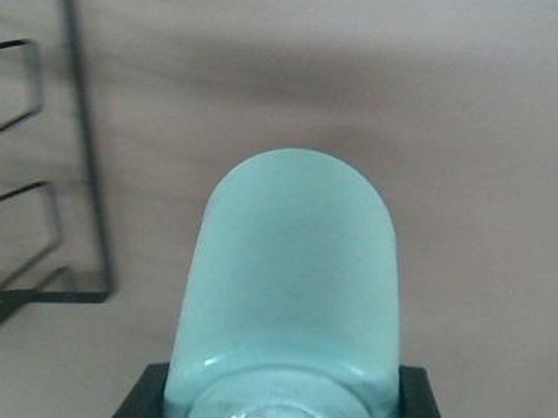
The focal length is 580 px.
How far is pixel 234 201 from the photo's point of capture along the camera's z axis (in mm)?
183

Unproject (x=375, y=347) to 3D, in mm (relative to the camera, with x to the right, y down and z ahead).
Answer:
(23, 32, 134)

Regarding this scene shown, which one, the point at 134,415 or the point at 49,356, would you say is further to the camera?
the point at 49,356

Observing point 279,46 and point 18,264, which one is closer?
point 279,46

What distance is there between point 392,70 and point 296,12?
65 mm

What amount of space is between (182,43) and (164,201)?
10.2 centimetres

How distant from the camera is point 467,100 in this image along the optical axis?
13.02 inches

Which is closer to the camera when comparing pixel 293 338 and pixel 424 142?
pixel 293 338

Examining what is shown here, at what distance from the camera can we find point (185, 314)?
0.505 feet

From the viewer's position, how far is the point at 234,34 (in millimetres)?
338

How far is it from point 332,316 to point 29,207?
1.045ft

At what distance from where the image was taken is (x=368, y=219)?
0.586 feet

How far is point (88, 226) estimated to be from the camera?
39.7cm

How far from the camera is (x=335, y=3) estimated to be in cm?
32.3

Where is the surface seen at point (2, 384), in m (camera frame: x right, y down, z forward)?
(-0.207, 0.132, 0.455)

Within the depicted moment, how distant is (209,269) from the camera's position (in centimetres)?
15.9

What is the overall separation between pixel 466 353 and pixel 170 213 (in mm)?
222

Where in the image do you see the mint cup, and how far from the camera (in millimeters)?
(287, 302), 137 millimeters
